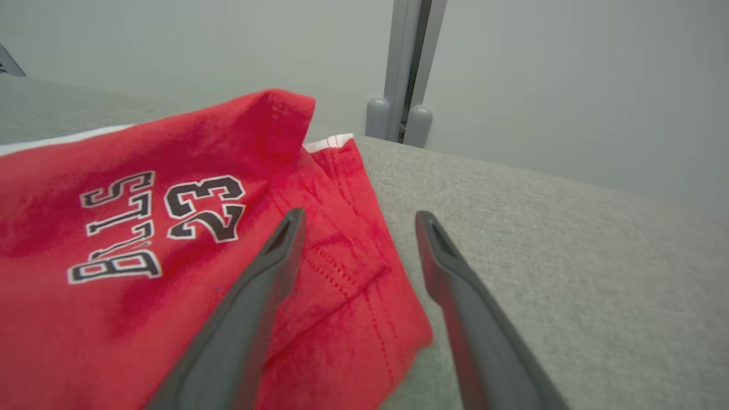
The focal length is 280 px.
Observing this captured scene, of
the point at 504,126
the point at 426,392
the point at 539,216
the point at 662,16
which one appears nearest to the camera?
the point at 426,392

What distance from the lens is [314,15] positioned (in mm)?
380

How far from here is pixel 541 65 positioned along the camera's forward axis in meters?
0.350

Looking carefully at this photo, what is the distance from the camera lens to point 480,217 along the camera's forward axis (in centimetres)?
16.8

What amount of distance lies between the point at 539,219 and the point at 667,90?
34.4 centimetres

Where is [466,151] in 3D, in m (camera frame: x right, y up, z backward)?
(0.175, 0.086, -0.473)

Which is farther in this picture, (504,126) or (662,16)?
(504,126)

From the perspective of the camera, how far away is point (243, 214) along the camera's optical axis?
0.445 ft

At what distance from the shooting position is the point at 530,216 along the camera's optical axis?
174mm

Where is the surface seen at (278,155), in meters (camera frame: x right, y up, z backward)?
(-0.046, 0.025, -0.150)

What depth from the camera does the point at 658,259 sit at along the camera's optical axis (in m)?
0.159

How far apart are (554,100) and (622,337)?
0.354 meters

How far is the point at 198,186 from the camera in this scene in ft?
0.428

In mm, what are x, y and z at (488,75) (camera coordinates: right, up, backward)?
(171, 173, -376)

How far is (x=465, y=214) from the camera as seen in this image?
16.9 centimetres

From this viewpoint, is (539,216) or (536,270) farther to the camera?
(539,216)

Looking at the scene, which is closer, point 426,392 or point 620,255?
point 426,392

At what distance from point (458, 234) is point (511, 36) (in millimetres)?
315

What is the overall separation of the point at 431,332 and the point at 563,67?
39.3 cm

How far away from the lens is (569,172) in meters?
0.448

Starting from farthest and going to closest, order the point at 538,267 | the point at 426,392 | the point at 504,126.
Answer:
1. the point at 504,126
2. the point at 538,267
3. the point at 426,392

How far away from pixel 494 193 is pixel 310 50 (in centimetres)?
36.1

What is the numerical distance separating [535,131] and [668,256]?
0.296 meters
